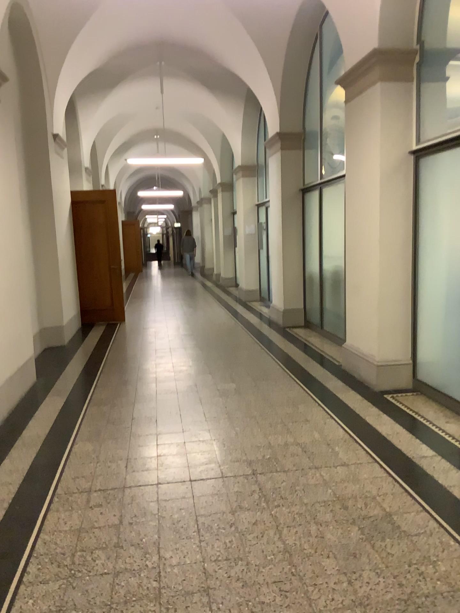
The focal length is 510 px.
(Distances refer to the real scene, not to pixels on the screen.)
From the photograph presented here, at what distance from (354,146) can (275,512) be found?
3631 millimetres

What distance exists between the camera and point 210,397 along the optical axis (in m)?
4.64

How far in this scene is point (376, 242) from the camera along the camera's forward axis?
472 cm

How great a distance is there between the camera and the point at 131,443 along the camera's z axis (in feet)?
12.1

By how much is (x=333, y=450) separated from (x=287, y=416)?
2.29 feet

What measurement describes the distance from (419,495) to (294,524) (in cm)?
76

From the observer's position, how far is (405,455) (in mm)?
3352

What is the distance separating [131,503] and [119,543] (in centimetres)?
38

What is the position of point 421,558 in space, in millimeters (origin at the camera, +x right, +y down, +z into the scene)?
(863, 1147, 2309)

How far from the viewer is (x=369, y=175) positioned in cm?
477

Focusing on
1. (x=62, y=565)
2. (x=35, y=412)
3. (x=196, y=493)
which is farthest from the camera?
(x=35, y=412)

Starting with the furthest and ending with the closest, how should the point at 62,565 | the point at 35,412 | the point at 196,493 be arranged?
the point at 35,412 → the point at 196,493 → the point at 62,565

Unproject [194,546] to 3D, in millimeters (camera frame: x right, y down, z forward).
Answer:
(-178, 1163, 2457)

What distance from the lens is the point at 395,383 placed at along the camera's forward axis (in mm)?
4723

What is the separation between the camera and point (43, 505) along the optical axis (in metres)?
2.88

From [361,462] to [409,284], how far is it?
7.08 ft

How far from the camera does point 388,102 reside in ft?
14.9

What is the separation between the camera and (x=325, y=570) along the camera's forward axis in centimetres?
225

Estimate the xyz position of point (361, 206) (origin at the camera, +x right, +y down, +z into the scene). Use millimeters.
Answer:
(1264, -955, 4930)

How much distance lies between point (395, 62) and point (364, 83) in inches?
13.2

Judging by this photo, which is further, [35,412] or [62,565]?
[35,412]

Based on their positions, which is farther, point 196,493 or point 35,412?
point 35,412
